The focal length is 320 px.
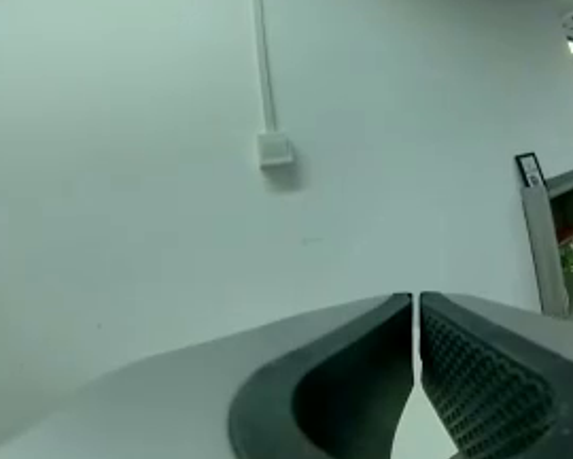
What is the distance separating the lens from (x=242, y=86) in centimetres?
86.0

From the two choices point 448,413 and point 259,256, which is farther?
point 259,256

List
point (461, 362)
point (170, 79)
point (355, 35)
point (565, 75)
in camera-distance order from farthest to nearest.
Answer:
1. point (565, 75)
2. point (355, 35)
3. point (170, 79)
4. point (461, 362)

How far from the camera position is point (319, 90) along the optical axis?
0.902m

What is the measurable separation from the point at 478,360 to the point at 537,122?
1.595 m

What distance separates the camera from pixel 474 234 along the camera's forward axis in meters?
1.044

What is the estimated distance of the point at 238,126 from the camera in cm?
86.5

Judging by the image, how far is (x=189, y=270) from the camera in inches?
33.85

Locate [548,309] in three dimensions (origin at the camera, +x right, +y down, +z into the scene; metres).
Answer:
(1.077, 0.423, 1.103)

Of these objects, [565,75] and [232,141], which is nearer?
[232,141]

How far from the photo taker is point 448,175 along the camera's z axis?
1010 millimetres

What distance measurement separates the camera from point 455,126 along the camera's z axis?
1012 millimetres

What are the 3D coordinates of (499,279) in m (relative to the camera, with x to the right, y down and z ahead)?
(0.796, 0.238, 1.079)

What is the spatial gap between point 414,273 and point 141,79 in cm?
96.5

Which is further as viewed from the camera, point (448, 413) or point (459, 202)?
point (459, 202)

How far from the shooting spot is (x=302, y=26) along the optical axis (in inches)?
34.61

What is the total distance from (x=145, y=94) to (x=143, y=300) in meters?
0.500

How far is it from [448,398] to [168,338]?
0.861m

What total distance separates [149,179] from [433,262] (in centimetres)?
86.9

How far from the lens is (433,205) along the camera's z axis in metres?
1.000

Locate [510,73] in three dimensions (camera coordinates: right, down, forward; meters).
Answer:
(0.975, -0.687, 1.073)

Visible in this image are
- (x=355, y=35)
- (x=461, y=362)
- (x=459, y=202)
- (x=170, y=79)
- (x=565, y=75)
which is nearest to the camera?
(x=461, y=362)

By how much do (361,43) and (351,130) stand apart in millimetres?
312
